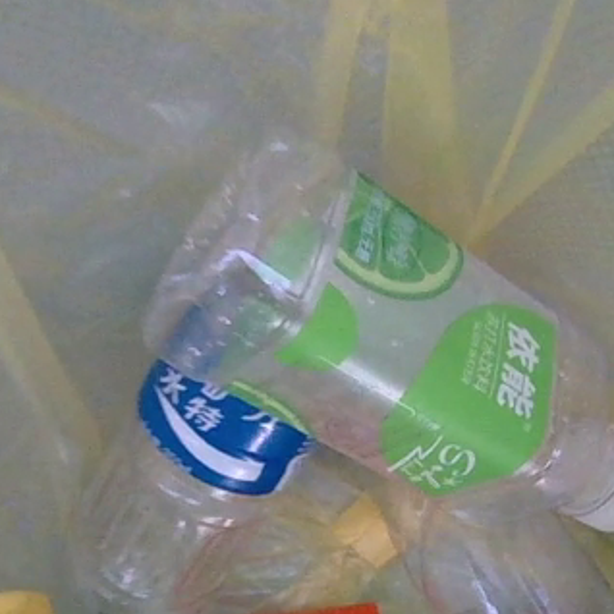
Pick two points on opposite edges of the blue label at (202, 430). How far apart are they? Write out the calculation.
Real span ≈ 5.6 cm
Edge pixels: (139, 399), (285, 472)
Apparent span = √((285 - 139)² + (472 - 399)²) = 163 px
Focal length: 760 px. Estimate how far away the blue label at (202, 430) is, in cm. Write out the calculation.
Depth = focal length × real span / apparent span = 760 × 5.6 / 163 = 26.1 cm
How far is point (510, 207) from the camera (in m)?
0.195
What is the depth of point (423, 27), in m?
0.138
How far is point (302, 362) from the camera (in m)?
0.176
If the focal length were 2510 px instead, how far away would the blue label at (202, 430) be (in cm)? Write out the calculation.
Depth = focal length × real span / apparent span = 2510 × 5.6 / 163 = 86.2 cm
